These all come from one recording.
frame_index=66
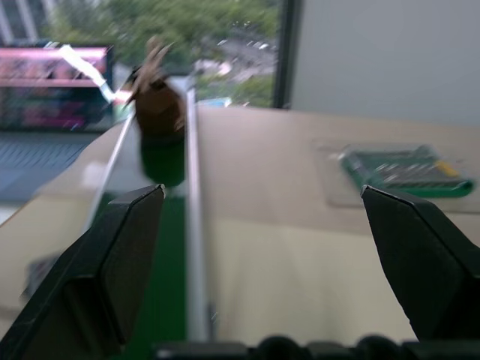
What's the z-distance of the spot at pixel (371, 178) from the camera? Approximately 39.8 cm.
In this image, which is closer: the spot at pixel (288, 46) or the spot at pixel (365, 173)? Closer: the spot at pixel (365, 173)
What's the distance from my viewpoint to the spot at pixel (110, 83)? 67.3 cm, roughly.
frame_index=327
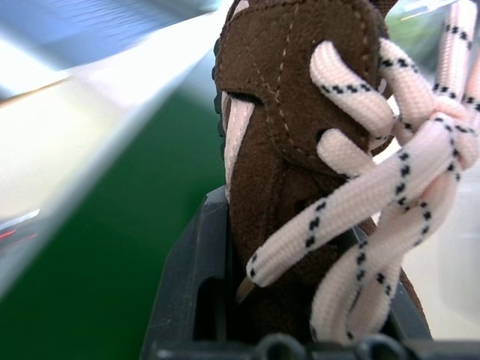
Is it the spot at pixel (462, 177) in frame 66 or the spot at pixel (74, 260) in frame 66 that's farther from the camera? the spot at pixel (462, 177) in frame 66
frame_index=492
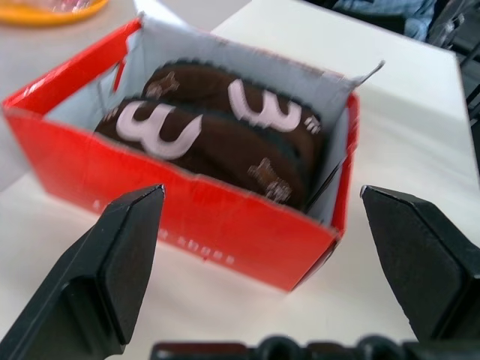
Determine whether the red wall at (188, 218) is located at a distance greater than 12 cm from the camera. yes
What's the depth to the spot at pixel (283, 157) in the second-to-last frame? 6.3 cm, roughly.
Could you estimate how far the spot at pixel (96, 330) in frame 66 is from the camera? Somewhere near 6.4 cm.
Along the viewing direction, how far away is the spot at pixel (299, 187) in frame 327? The camera is 6.3 cm from the spot at pixel (299, 187) in frame 327.
